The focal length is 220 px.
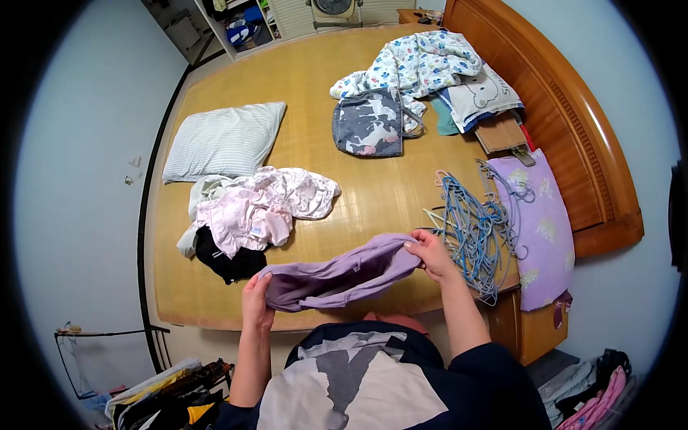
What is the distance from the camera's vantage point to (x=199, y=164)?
87.6cm

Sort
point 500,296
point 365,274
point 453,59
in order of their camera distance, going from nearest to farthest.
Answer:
point 365,274 < point 453,59 < point 500,296

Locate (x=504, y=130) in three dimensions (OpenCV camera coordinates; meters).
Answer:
(0.715, -0.401, 0.780)

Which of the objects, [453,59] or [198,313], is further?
[198,313]

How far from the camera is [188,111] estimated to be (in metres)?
1.069

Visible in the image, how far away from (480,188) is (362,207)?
49.8cm

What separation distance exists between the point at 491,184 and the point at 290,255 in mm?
859

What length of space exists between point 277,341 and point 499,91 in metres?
1.379

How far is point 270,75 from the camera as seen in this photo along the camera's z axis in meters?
1.080

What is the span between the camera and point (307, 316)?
2.543 feet

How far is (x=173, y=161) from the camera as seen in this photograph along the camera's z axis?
0.889 meters

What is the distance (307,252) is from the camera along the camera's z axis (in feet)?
2.592

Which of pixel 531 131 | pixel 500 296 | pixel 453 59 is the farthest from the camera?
pixel 500 296

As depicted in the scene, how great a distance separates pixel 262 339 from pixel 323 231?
50.7 centimetres

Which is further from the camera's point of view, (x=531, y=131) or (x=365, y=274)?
(x=531, y=131)

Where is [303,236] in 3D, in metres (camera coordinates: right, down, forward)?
(-0.175, 0.075, 0.811)

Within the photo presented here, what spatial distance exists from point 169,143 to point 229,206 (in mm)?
926

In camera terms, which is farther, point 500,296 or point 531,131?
point 500,296

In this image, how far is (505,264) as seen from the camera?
701 mm

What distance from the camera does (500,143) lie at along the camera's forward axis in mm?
784

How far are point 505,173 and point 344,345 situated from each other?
0.882m

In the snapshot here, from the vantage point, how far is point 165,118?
1.693 m

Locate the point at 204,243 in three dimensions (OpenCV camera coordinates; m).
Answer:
(-0.583, 0.108, 0.741)
